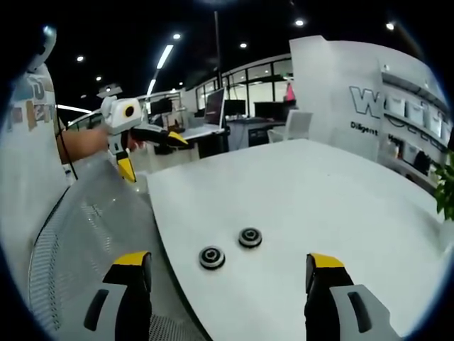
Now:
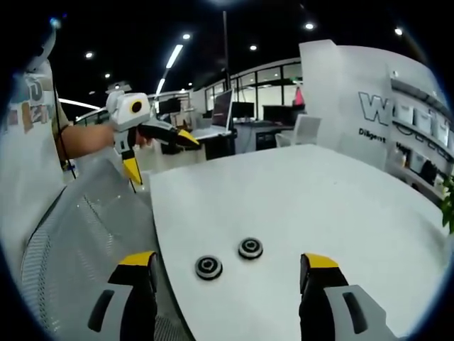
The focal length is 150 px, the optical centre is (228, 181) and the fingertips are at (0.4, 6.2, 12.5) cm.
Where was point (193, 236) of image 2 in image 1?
[194, 229]
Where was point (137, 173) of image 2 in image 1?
[131, 172]
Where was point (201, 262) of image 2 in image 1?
[204, 253]
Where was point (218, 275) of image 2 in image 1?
[221, 264]
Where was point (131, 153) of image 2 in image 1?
[125, 154]
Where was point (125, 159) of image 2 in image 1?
[119, 159]
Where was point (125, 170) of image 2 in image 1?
[121, 170]
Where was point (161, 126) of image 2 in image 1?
[152, 129]
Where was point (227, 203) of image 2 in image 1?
[224, 197]
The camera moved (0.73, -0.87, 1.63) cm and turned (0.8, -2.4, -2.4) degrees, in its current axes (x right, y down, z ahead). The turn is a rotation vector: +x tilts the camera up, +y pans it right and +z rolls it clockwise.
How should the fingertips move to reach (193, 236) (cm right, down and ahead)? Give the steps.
Match in image 1: (194, 229)
Lens distortion: small
Corrected for the turn = (194, 229) rotated by (-0.8, 2.4, 2.4) degrees = (198, 230)
Disparity in y = 230 - 236 = -6 px, too small to triangulate
Depth by eye ~ 28.6 cm
Right of the camera ~ -7.2 cm
Down from the camera ~ 11.3 cm
Offset = (right, down, depth) - fingertips = (-7.2, 11.3, 28.6) - (0.4, 6.2, 12.5) = (-7.6, 5.1, 16.1) cm
Is that point where the fingertips would close? no
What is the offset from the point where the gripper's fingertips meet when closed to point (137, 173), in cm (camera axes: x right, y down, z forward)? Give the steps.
Match in image 1: (131, 172)
Lens distortion: too large to triangulate
Depth by eye ~ 21.4 cm
Right of the camera ~ -15.0 cm
Down from the camera ~ -1.2 cm
Offset = (right, down, depth) - fingertips = (-15.0, -1.2, 21.4) - (0.4, 6.2, 12.5) = (-15.4, -7.4, 8.9) cm
Is that point where the fingertips would close? no
